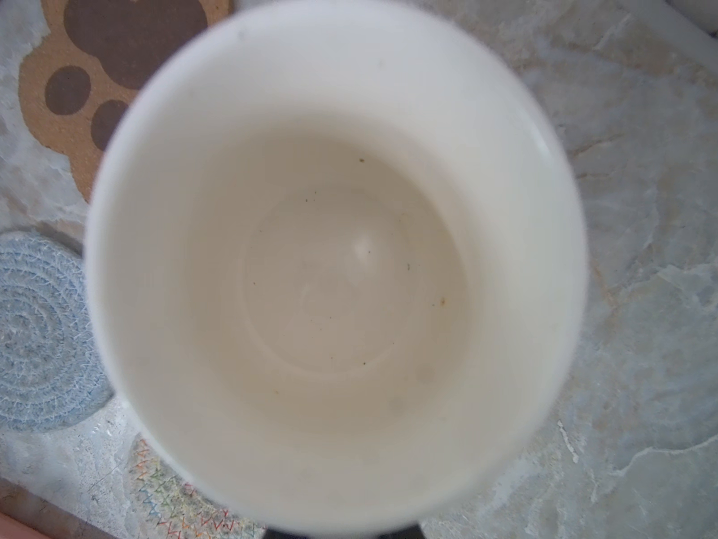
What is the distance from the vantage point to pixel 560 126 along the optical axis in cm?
17.4

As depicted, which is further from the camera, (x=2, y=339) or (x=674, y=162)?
(x=674, y=162)

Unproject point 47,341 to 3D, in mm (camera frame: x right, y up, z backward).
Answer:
(-170, -36, -150)

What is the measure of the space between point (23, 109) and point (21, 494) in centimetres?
20.6

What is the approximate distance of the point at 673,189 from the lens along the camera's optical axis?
0.180 metres

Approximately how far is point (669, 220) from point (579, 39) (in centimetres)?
10.1

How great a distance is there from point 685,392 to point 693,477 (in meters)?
0.051

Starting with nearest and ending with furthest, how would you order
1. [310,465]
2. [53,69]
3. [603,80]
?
[310,465]
[53,69]
[603,80]

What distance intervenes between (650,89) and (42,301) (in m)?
0.336

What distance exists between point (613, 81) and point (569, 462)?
7.77 inches

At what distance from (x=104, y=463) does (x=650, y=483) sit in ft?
1.074

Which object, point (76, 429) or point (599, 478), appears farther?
point (599, 478)

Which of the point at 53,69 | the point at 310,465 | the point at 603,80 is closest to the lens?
the point at 310,465

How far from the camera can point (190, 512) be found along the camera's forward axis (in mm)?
160

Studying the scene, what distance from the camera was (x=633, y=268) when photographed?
18.1 centimetres

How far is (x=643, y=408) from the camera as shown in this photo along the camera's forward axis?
0.186 metres

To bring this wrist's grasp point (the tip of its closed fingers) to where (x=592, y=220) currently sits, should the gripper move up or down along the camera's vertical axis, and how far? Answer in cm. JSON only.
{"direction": "up", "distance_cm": 8.1}

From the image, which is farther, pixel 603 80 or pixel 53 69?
pixel 603 80

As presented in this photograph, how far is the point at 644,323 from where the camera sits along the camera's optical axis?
0.183 metres

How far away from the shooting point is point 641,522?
0.190 meters

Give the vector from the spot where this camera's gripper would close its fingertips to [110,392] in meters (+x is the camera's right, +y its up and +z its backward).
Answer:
(-0.130, -0.007, -0.065)

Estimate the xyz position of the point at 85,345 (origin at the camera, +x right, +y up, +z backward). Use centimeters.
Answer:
(-15.0, -3.8, -15.2)

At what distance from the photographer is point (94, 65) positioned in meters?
0.146

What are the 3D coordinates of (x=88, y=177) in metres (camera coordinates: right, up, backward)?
(-0.139, 0.044, -0.148)

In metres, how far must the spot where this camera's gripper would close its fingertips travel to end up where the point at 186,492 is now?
0.130

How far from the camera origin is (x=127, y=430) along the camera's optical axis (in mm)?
162

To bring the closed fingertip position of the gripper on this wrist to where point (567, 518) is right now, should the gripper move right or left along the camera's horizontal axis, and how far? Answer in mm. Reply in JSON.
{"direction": "right", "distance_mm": 136}
